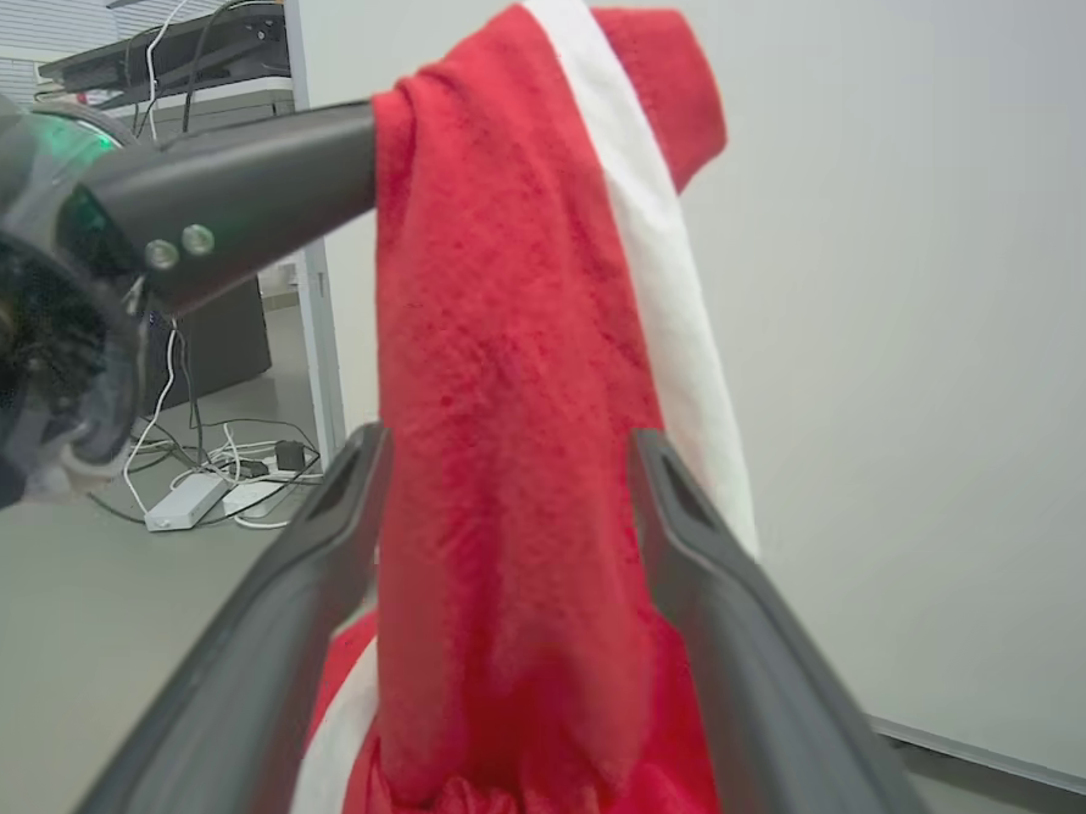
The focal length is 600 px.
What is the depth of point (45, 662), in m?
0.843
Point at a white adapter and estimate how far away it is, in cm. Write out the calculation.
Location: (193, 499)
Edge pixels: (157, 530), (218, 477)
Span in the image = √((218 - 157)² + (530 - 477)²) = 81 px
Real span ≈ 16.9 cm
Depth = focal length × real span / span in the image = 600 × 16.9 / 81 = 125.2 cm
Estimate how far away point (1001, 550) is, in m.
0.520
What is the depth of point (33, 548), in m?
1.122
